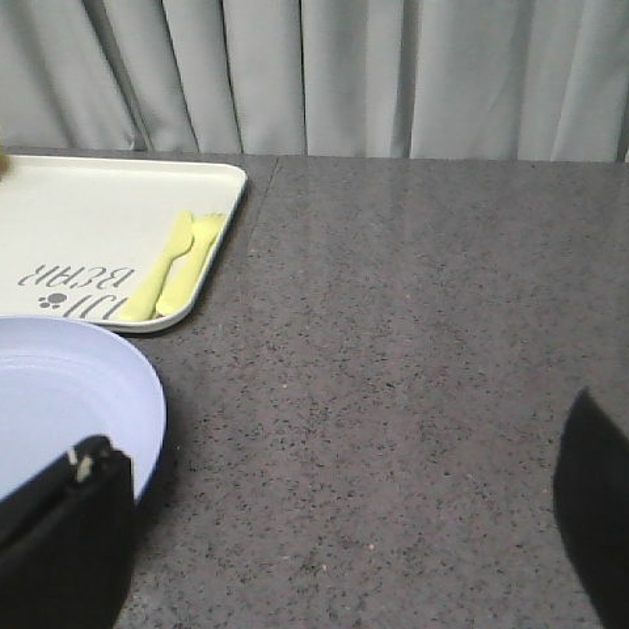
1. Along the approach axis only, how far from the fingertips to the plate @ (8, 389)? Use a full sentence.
Only counting the approach direction, the plate @ (8, 389) is forward of the fingertip plane by 26.1 centimeters.
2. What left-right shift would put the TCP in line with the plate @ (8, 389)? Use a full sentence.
Lining my fingers up with the plate @ (8, 389) takes a sideways move of 20.3 centimeters left.
